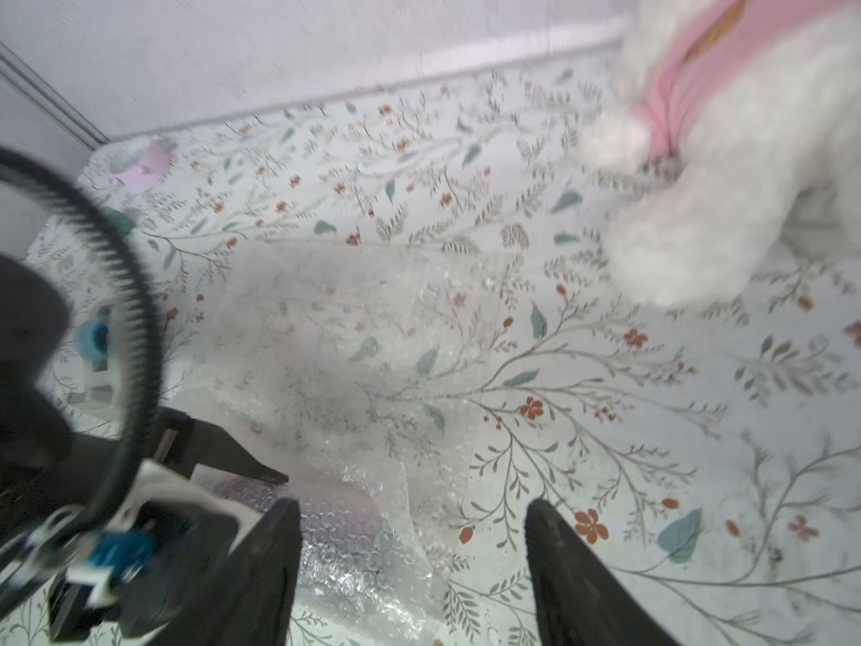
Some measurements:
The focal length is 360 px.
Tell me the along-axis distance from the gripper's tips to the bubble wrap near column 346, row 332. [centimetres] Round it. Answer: 24
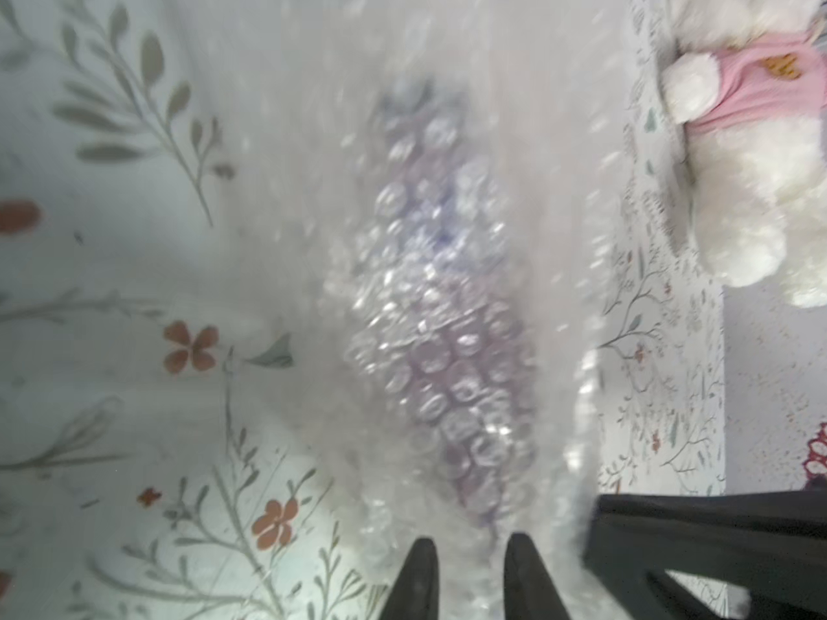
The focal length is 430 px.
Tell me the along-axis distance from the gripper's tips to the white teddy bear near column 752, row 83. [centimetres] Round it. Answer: 35
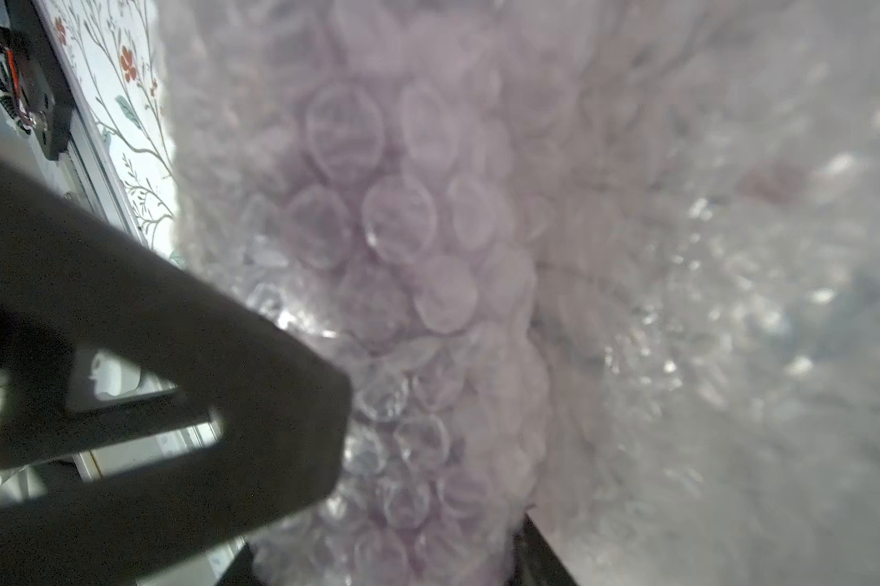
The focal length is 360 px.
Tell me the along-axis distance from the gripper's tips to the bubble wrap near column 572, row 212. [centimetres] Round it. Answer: 2
